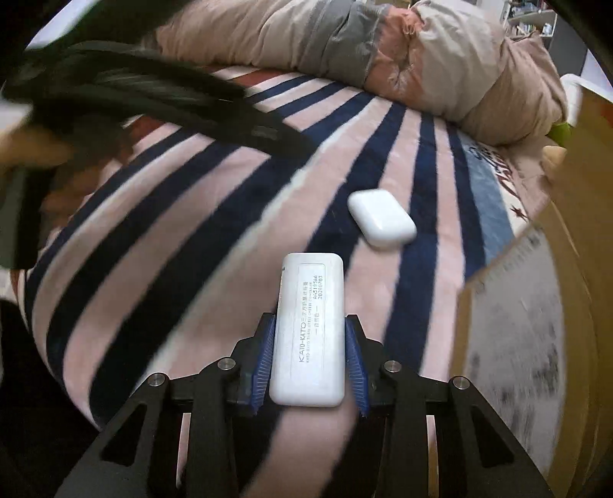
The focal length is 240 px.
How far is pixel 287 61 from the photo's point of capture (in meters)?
0.39

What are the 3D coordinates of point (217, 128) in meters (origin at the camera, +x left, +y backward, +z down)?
(0.030, -0.067, -0.045)

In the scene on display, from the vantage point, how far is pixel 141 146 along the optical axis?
0.20 meters

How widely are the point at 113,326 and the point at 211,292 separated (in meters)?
0.07

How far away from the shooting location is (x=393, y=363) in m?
0.07

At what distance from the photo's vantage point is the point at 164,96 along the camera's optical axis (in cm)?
5.0

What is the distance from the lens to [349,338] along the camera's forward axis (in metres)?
0.10

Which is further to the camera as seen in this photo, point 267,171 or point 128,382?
point 267,171

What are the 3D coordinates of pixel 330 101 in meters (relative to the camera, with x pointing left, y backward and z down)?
(-0.041, -0.332, -0.271)

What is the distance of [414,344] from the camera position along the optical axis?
13.0cm

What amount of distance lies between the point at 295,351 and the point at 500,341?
108 millimetres

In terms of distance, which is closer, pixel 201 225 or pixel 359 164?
pixel 201 225

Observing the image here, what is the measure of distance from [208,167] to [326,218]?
11.5cm

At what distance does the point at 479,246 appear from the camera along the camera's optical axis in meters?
0.19

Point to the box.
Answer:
(544,326)

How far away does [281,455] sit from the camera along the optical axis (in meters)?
0.09

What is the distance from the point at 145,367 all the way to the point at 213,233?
97 millimetres

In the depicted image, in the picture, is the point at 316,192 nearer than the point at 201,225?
No

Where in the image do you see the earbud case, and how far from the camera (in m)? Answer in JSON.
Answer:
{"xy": [381, 218], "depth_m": 0.163}
